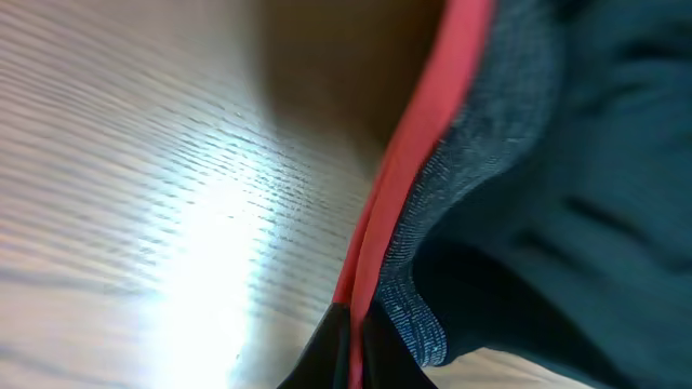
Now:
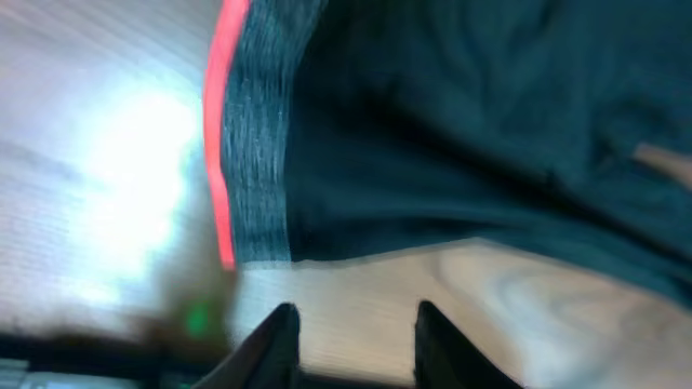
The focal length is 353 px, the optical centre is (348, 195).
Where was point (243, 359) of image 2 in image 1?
on the gripper
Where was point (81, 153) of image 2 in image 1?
[161, 368]
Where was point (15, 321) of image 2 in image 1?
out of view
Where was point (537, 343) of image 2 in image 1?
out of view
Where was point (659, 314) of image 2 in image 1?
out of view
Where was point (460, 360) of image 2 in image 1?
on the gripper
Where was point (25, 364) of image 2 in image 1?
out of view
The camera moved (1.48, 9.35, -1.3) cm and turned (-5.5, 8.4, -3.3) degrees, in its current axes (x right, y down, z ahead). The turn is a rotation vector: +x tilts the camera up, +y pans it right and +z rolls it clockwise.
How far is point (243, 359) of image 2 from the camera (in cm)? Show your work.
Match in image 1: it moves with the camera, so can't triangulate
Depth ~ 6.6 cm
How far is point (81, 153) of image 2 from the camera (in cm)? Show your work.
Match in image 1: (161, 368)
Lens distortion: small
With the camera's turn undone = (161, 368) rotated by (5.5, -8.4, 3.3) degrees = (89, 329)
Parallax in y = 329 - 153 = 176 px
Pixels from centre = 329 - 195 = 134 px
Depth = (focal length * move down - pixels from centre * move ahead) / parallax = (353 * 9.35 - 134 * (-1.3)) / 176 = (3300.55 - (-174.2)) / 176 = 3474.75 / 176 = 19.7 cm
